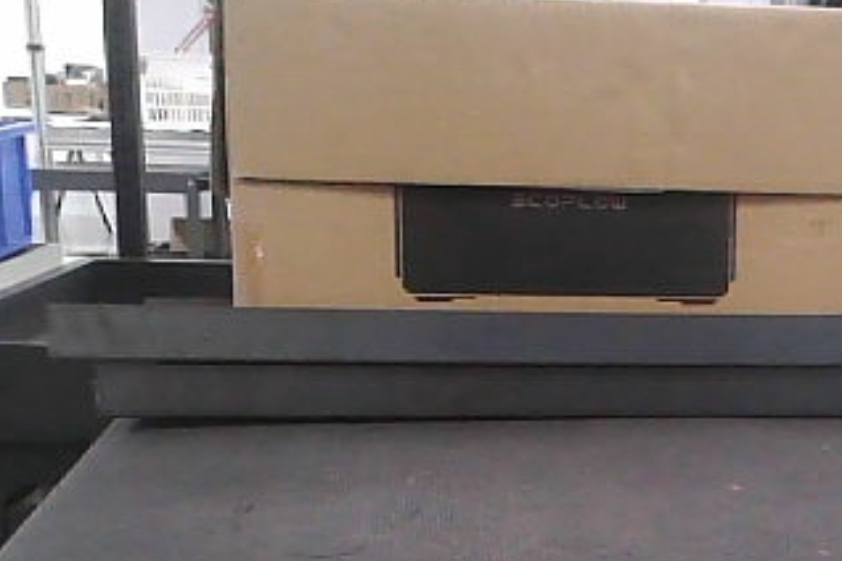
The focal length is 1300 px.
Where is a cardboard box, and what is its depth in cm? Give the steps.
Location: (467, 152)
Edge pixels: (543, 308), (556, 1)
Span in pixels = √((556 - 543)² + (308 - 1)²) = 307 px
Real span ≈ 21.0 cm
Distance = focal length × real span / span in pixels = 1300 × 21.0 / 307 = 88.9 cm
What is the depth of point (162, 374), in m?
0.884
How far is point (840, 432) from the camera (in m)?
0.925
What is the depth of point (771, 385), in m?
0.945
